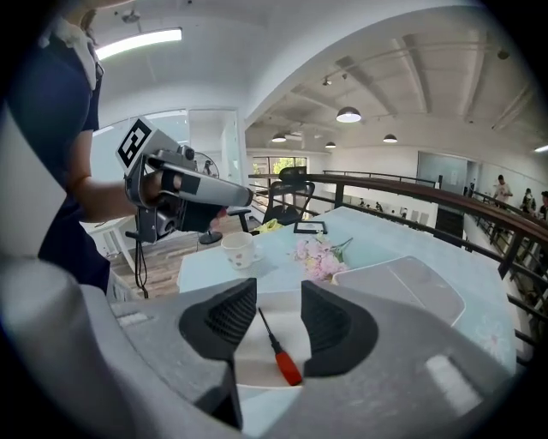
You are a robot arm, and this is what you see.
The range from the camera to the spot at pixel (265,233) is 59 cm.
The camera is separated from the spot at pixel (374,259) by 38 cm.
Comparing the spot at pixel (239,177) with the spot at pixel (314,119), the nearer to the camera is the spot at pixel (239,177).
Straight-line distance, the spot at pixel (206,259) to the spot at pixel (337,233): 56 cm.
